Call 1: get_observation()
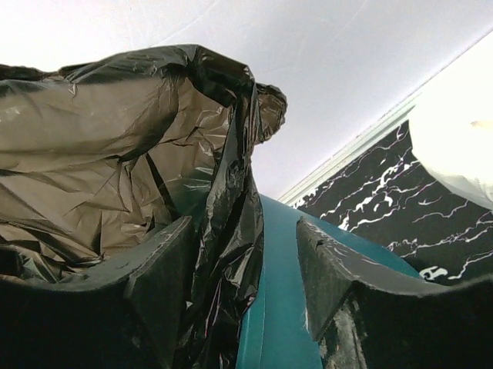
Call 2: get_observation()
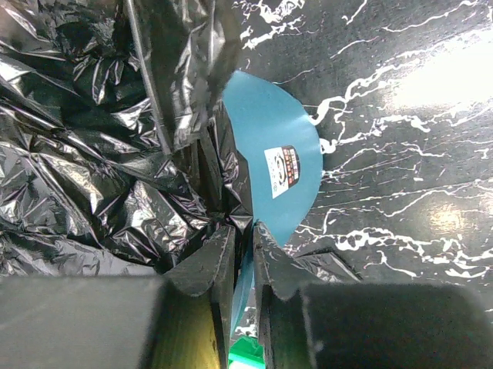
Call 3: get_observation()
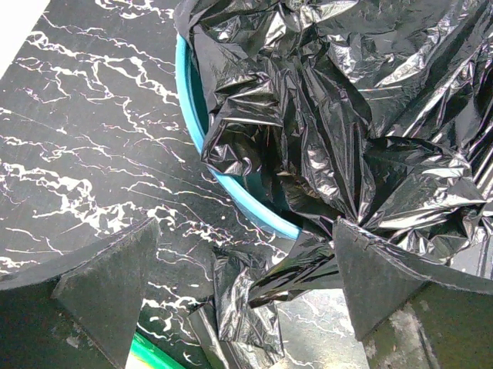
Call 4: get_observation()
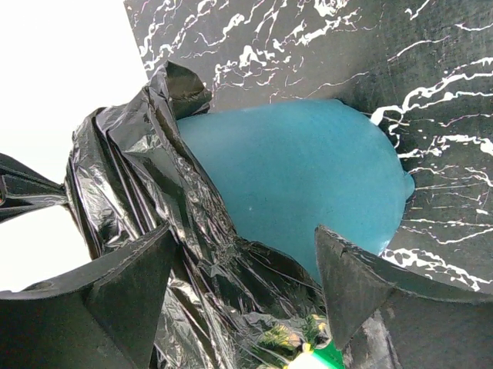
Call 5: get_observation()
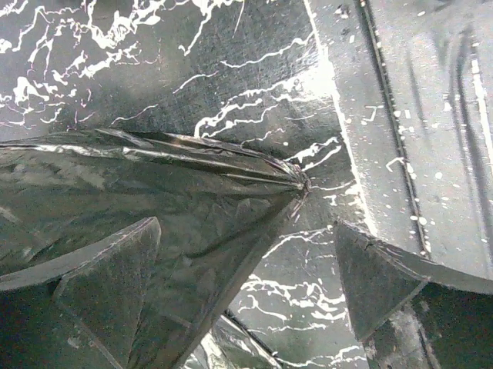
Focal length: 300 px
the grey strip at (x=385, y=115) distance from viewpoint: 0.267 m
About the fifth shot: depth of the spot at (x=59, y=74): 0.346 m
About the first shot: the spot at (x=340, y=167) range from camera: 0.504 m
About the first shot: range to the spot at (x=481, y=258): 0.299 m
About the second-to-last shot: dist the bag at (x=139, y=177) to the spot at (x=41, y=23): 0.656 m
